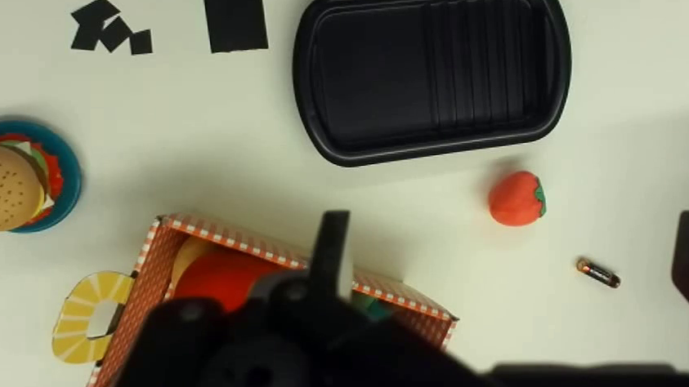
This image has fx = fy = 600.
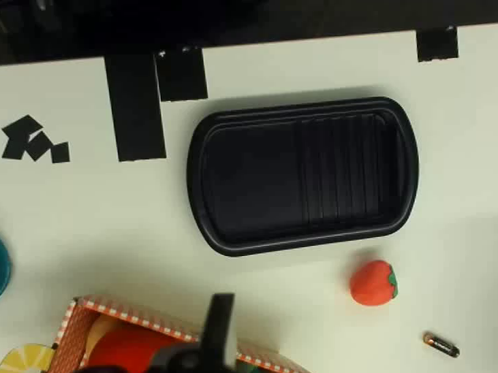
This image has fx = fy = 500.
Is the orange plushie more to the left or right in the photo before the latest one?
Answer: right
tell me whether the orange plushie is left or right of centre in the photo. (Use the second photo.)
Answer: right
